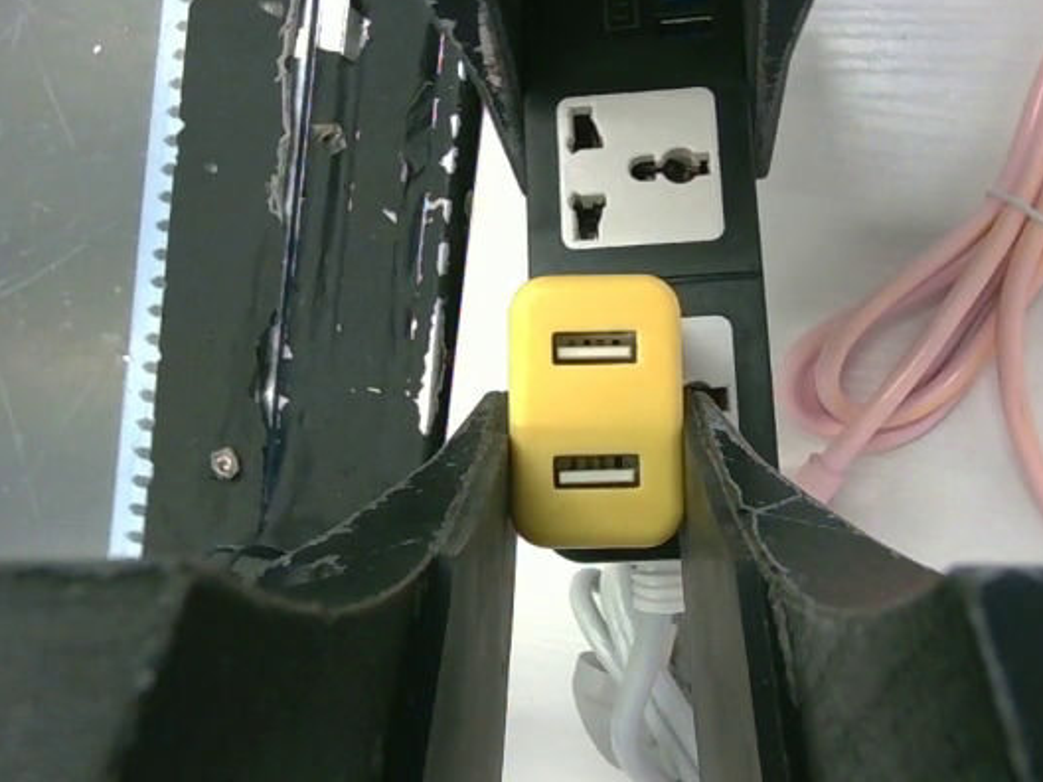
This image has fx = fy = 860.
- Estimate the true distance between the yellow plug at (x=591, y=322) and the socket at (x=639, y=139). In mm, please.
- About 68 mm
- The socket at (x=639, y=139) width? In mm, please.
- About 33 mm
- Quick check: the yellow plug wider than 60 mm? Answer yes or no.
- No
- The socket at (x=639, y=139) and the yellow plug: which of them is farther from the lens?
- The socket
